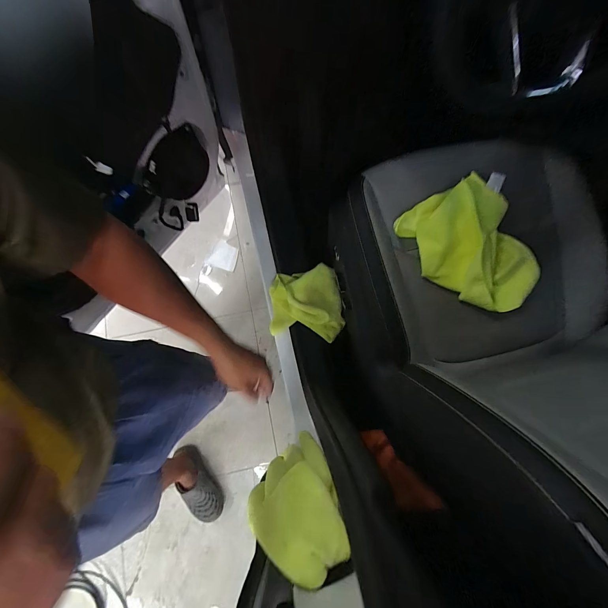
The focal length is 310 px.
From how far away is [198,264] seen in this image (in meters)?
1.37

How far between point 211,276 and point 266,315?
323mm

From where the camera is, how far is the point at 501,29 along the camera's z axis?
443 mm

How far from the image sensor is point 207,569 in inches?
43.57

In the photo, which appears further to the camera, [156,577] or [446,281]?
[156,577]

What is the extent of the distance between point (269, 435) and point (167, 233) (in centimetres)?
82.6

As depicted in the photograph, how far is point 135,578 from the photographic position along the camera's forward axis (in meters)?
1.11

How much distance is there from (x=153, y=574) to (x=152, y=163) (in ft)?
4.51

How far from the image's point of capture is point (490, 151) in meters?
0.64

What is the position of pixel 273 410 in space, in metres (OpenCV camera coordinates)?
(-0.125, 0.429, 1.239)

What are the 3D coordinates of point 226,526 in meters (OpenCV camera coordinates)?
(-0.287, 0.824, 1.134)

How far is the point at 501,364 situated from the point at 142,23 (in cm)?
88.2

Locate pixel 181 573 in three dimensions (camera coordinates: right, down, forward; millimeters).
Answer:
(-443, 977, 1111)

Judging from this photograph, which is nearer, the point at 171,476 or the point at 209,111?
the point at 209,111

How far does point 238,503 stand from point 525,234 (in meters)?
1.25

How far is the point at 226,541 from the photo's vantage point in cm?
112.3

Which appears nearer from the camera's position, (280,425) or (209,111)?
(209,111)

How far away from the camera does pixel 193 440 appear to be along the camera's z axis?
1200 mm

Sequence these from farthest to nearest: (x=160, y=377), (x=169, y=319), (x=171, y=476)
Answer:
(x=171, y=476) > (x=160, y=377) > (x=169, y=319)

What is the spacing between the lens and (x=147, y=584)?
3.622 feet

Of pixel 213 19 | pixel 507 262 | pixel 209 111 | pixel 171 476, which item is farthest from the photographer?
pixel 171 476

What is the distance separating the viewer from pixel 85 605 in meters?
1.09

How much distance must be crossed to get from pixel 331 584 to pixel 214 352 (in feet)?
1.05
